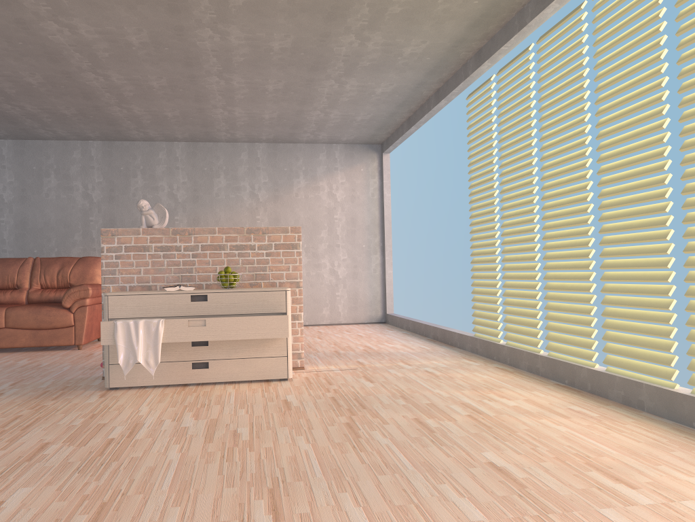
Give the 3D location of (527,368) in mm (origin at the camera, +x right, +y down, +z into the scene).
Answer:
(1232, 736, 4116)

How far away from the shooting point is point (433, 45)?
472cm

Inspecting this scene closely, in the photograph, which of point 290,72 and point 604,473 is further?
point 290,72

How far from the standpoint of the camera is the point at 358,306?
823 cm

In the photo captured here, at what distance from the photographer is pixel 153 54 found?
478 centimetres

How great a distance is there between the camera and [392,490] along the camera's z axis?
1941 mm

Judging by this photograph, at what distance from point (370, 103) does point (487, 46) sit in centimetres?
184

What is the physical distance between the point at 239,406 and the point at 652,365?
2103 millimetres

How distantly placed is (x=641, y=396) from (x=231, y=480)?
2023 mm

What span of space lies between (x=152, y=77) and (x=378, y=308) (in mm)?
4305

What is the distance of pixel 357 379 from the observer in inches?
156

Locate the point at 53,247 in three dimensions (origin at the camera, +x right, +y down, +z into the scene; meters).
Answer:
(-3.72, -0.17, 7.60)

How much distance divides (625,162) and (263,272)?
8.22 feet

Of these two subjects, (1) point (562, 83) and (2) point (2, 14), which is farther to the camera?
(2) point (2, 14)

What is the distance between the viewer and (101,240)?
13.9 feet

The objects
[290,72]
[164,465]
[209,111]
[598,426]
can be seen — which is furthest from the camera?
[209,111]

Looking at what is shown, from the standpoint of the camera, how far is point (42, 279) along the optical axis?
659 cm

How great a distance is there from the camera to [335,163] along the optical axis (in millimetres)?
8227

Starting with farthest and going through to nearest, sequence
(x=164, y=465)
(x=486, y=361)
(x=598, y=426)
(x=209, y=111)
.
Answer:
(x=209, y=111) > (x=486, y=361) > (x=598, y=426) > (x=164, y=465)

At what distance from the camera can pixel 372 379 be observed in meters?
3.96

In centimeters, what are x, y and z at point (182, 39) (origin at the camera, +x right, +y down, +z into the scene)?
(-123, -165, 449)

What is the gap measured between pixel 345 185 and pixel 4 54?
4.46 m

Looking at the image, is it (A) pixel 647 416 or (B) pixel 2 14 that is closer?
(A) pixel 647 416
